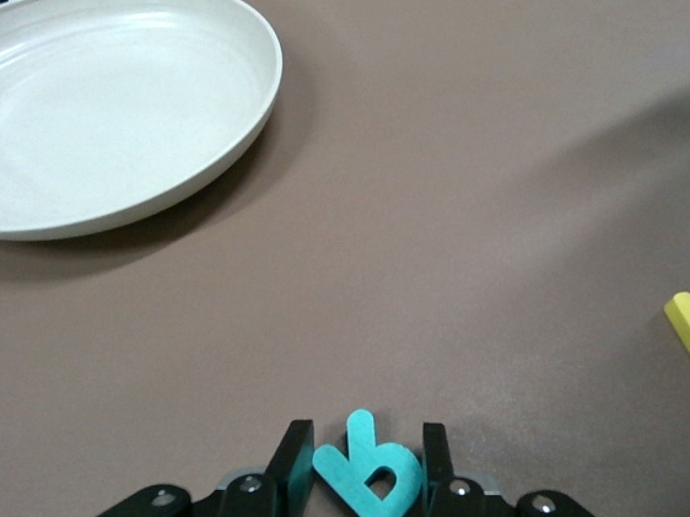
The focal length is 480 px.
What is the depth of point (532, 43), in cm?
30.0
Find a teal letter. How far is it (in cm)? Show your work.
Location: (367, 472)
Opposite edges: (344, 500), (398, 443)
Size in the image = sqrt((398 - 344)**2 + (500 - 443)**2) = 79 px
Physical size ~ 2.4 cm
Distance = focal length * physical size / size in the image = 480 * 2.4 / 79 = 14.6 cm
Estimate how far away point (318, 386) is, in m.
0.177
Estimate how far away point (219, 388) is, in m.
0.176
